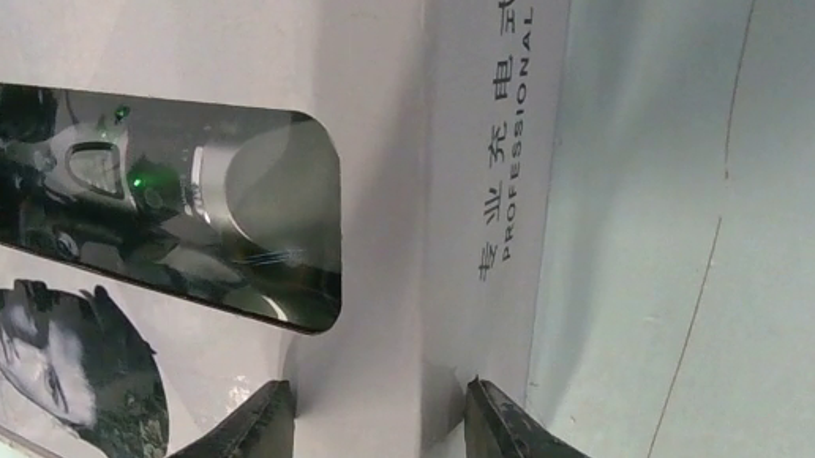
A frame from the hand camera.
- The box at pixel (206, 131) - right of the hand or not? Reply YES or NO.
- NO
- What's the remaining forward stroke to the box? Round it.
- 4 centimetres
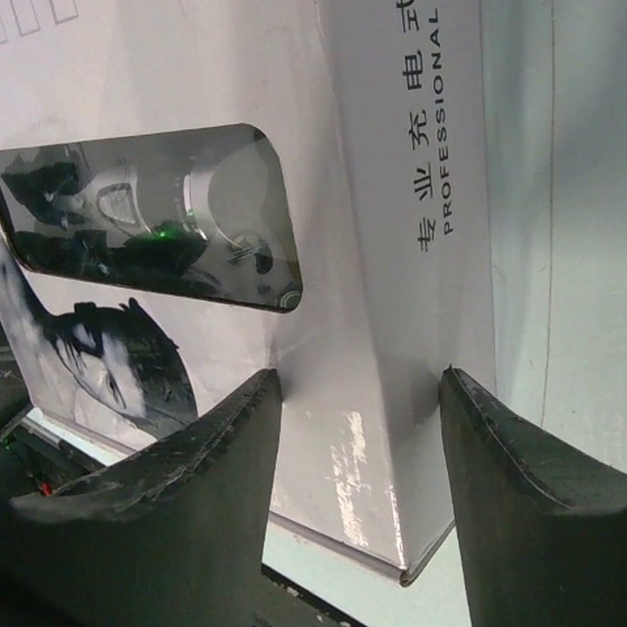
- The box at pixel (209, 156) - right of the hand or not? Reply YES or NO.
- NO
- What's the remaining forward stroke to the box? Round it.
- 3 centimetres
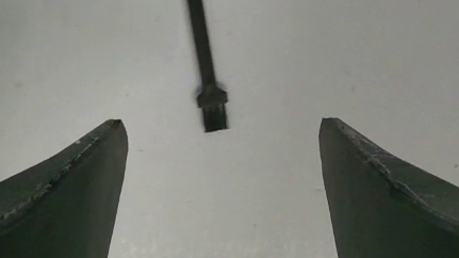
- What's the remaining forward stroke to the thin stick-like brush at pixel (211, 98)? Round it.
- 4 centimetres
